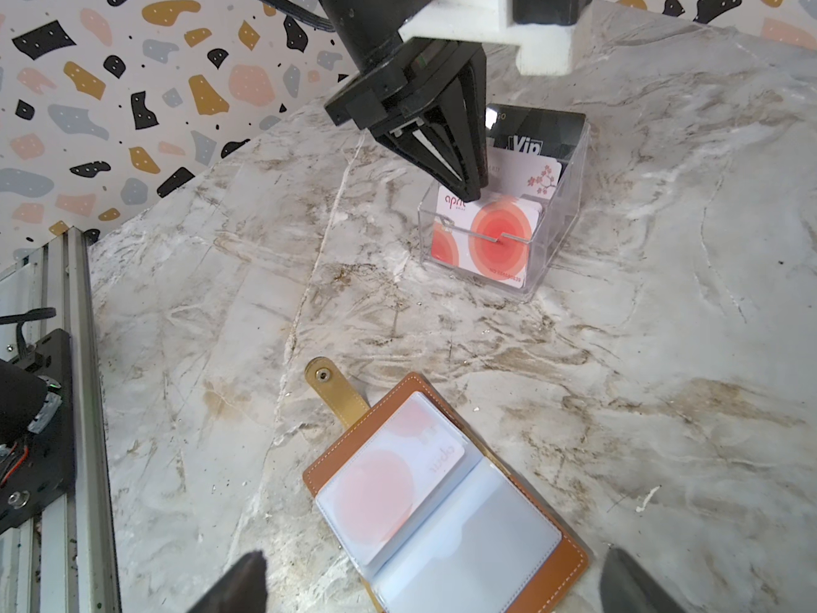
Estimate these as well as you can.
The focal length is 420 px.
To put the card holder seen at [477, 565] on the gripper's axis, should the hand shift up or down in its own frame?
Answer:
down
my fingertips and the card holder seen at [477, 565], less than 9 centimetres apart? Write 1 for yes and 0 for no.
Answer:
0
